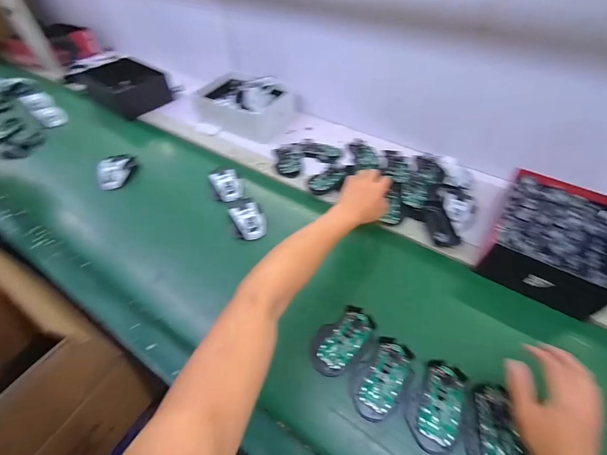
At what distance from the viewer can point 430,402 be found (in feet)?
1.357

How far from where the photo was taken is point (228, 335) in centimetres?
30.0

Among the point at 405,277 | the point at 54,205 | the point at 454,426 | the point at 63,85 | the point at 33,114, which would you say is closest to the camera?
the point at 454,426

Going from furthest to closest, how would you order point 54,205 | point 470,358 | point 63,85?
point 63,85, point 54,205, point 470,358

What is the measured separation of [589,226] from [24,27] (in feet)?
5.595

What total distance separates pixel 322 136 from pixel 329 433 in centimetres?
71.7

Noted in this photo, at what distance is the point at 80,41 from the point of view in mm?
1177

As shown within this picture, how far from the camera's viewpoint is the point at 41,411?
43.4 cm

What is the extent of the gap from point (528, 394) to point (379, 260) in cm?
31.4

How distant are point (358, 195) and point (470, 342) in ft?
1.087

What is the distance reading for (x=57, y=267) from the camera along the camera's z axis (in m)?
0.592

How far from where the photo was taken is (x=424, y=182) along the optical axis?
681 mm

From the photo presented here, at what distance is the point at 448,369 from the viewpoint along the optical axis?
0.435 meters

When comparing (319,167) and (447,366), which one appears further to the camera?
(319,167)

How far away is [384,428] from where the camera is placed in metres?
0.405

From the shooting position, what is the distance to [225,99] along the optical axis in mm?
837

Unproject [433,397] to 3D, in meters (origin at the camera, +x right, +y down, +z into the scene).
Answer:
(0.182, 0.239, 0.417)

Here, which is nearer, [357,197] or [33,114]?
[357,197]

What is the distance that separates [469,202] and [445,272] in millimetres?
167

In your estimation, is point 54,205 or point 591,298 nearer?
point 591,298

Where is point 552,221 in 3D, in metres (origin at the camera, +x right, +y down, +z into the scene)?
(0.469, -0.012, 0.560)

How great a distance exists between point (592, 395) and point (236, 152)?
0.791 metres

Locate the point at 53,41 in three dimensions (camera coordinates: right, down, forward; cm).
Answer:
(-92.8, -69.1, 110.2)
